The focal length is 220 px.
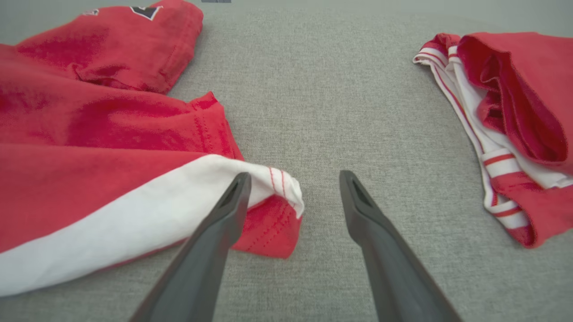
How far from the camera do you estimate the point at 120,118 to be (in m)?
0.128

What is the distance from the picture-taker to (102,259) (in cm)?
9.9

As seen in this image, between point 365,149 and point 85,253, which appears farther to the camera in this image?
point 365,149

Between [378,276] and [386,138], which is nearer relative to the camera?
[378,276]

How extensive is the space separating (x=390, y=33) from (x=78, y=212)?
1.013ft

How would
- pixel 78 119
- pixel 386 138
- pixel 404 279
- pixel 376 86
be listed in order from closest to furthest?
1. pixel 404 279
2. pixel 78 119
3. pixel 386 138
4. pixel 376 86

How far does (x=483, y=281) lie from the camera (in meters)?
0.119

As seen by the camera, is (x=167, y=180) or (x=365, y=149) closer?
(x=167, y=180)

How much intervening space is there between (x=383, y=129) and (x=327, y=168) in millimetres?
57

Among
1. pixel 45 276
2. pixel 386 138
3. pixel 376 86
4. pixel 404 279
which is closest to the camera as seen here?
pixel 404 279

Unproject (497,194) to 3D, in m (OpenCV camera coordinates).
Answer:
(0.137, 0.023, 0.141)

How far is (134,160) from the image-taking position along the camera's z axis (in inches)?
4.42

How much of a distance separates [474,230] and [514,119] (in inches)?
3.26

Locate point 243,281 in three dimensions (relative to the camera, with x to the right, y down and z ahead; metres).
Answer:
(-0.022, 0.063, 0.114)

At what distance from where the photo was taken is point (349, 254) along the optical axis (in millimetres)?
123

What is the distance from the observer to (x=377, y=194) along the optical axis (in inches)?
5.50

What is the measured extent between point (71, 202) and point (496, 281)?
0.229 m

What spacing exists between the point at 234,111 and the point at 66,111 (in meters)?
0.097

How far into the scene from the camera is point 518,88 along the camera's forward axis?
140mm

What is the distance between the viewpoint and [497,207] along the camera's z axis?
13.3 cm

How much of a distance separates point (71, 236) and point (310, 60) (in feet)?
0.677

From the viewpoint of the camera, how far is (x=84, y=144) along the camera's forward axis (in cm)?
12.4

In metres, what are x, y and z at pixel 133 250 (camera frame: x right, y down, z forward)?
(-0.072, 0.043, 0.102)
